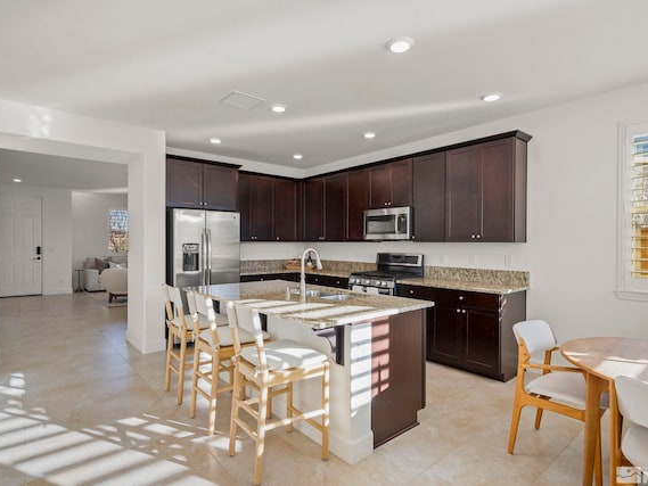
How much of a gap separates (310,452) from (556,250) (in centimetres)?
295

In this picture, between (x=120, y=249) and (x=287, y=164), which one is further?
(x=120, y=249)

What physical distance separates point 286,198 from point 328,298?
362 centimetres

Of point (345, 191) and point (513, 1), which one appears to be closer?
point (513, 1)

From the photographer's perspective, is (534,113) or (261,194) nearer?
(534,113)

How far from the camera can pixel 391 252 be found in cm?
534

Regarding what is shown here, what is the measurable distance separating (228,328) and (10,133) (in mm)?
2806

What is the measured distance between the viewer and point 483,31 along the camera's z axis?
7.67 feet

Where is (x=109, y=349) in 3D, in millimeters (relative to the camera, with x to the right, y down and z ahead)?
(-2539, 1269, 4485)

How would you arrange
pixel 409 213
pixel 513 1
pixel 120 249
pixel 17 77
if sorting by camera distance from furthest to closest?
pixel 120 249 > pixel 409 213 > pixel 17 77 > pixel 513 1

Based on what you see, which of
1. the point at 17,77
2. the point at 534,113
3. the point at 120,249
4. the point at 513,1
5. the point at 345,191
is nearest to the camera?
the point at 513,1

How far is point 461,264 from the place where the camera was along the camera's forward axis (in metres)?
4.48

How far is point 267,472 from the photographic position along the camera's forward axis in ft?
7.01

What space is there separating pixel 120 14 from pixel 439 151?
3291mm

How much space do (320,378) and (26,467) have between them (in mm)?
1760

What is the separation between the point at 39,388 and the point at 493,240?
175 inches

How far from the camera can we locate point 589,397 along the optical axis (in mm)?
1929

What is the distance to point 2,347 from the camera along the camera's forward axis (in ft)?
14.7

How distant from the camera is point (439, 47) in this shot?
2.53 m

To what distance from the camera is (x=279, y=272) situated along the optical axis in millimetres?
6100

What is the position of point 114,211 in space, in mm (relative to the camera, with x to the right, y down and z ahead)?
(-5876, -896, 10604)

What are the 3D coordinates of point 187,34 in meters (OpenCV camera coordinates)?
(-0.85, -1.30, 2.37)

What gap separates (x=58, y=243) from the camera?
29.5ft
